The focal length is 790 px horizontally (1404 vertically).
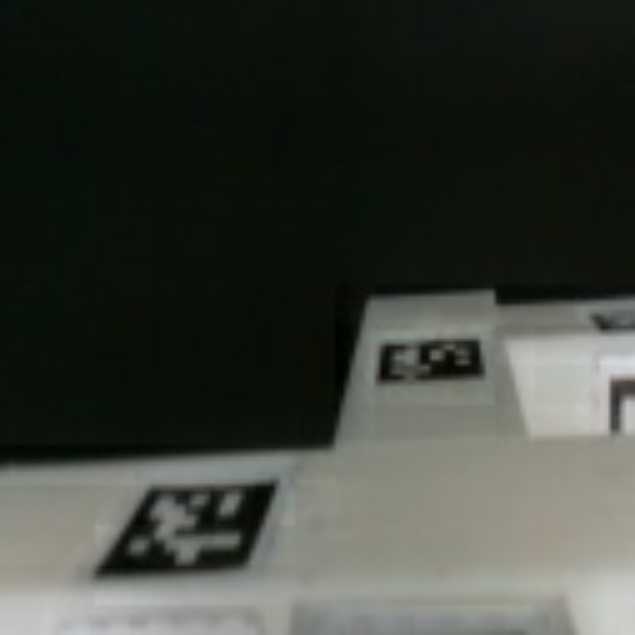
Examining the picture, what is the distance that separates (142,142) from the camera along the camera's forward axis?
192 mm

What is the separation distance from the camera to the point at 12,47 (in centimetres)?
19.3

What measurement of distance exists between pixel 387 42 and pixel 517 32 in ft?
0.097

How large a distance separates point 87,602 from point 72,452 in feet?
0.381

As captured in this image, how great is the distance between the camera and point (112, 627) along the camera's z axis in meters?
0.093

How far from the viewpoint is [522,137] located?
18.1cm

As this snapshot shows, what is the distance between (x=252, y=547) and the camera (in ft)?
0.301

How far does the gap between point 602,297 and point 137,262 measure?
11.1cm

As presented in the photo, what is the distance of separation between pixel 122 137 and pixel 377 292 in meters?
0.063

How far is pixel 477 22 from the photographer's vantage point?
17.9 cm

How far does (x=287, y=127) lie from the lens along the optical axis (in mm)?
187

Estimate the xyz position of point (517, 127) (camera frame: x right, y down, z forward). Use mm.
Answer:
(46, -25, 181)

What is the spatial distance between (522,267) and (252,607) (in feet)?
0.374

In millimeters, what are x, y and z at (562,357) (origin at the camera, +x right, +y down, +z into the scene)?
(46, 4, 145)

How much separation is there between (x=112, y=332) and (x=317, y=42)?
64mm

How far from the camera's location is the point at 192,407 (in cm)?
19.9

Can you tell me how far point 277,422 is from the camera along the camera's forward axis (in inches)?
7.74

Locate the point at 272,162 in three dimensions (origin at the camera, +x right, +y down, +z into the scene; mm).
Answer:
(-10, -20, 189)
